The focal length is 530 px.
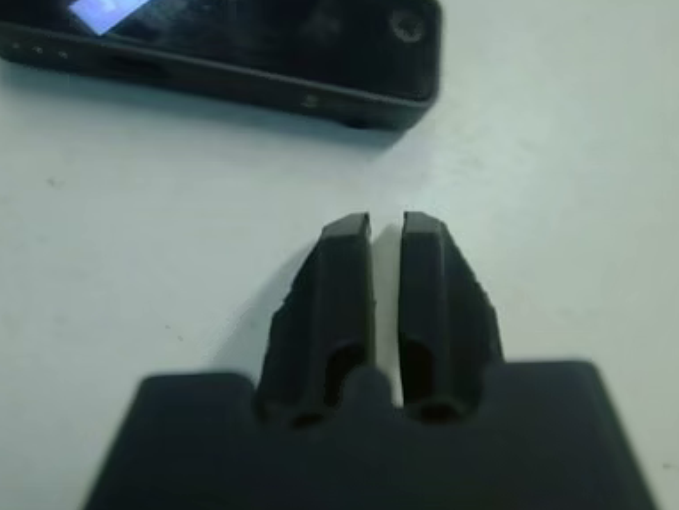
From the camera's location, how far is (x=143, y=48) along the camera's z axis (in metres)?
0.101

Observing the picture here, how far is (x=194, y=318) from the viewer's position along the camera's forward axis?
11.2 cm

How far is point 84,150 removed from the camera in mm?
113

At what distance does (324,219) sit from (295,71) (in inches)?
1.27

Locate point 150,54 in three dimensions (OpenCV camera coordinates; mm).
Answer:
(-35, -38, 101)

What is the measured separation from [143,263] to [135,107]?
3.4 centimetres

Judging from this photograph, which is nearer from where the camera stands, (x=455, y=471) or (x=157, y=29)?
(x=455, y=471)

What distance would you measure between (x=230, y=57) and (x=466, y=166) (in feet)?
0.195

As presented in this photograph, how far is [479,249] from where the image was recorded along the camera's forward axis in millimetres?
125

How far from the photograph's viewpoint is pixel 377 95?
10.8cm

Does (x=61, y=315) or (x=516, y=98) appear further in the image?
(x=516, y=98)

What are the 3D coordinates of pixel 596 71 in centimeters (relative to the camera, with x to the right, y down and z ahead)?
(6.9, -5.0, 13.7)

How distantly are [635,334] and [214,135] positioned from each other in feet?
0.372

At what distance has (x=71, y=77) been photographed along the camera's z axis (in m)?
0.115

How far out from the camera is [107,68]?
109mm

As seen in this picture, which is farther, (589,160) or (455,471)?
(589,160)

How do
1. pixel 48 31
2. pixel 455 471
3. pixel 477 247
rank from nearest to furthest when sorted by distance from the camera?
1. pixel 455 471
2. pixel 48 31
3. pixel 477 247

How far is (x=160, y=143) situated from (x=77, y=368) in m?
0.049

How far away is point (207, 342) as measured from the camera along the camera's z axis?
11.2 cm

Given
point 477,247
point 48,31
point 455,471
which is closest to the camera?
point 455,471

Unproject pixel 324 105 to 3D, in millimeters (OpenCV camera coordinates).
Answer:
(-3, -32, 114)

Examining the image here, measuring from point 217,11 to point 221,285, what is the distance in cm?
5.5

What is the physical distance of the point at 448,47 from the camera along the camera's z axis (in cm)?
13.0
